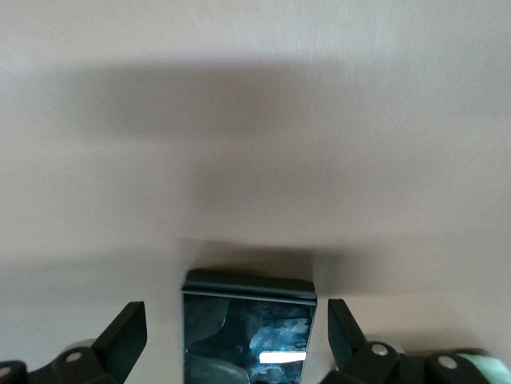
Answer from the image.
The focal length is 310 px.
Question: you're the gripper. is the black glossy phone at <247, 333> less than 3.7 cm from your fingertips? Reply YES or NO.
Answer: YES

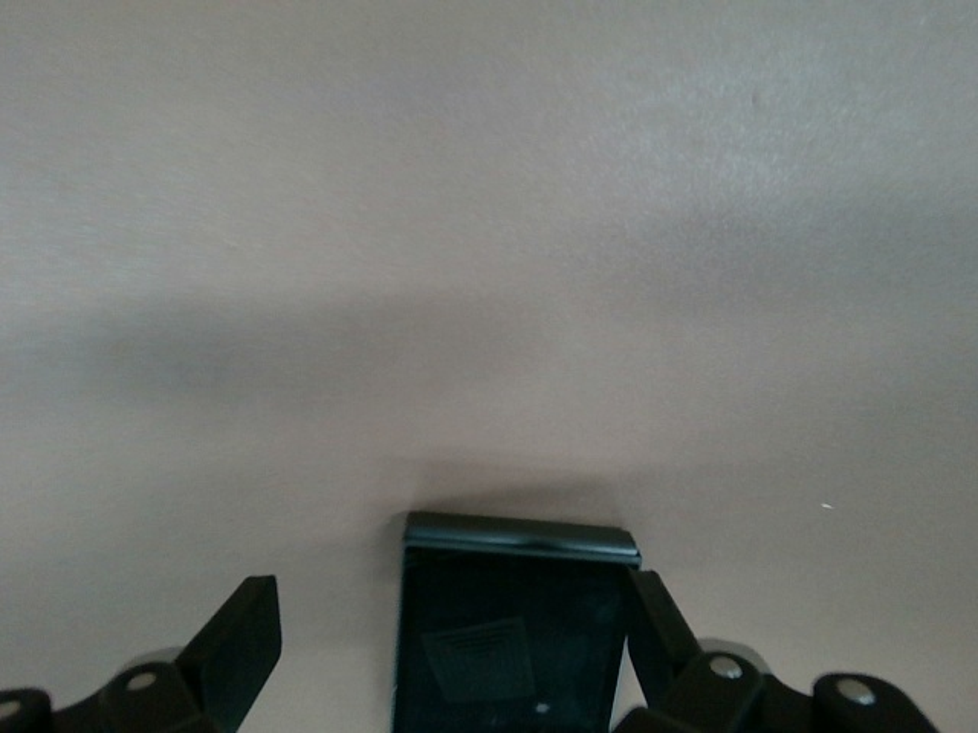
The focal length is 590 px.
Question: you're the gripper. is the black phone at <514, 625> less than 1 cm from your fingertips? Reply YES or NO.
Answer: NO

